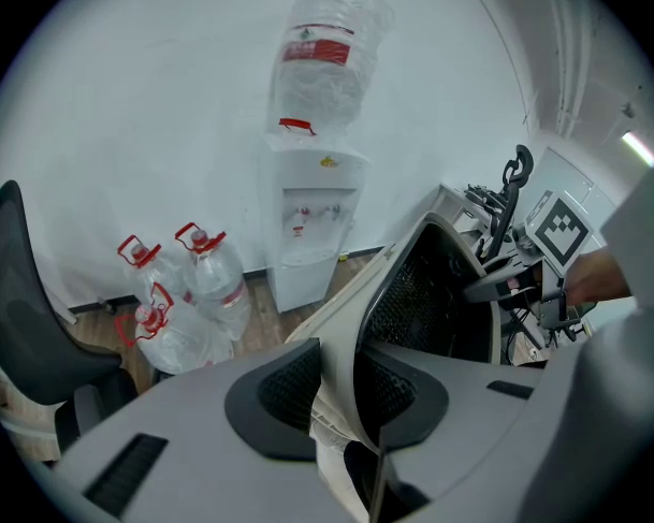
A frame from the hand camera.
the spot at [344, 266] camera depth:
121.2 cm
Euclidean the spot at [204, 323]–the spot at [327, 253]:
58.8 cm
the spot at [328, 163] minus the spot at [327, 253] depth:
-30.3 cm
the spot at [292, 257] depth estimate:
62.8 cm
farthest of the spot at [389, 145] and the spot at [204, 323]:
The spot at [389, 145]
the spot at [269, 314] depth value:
87.5 cm
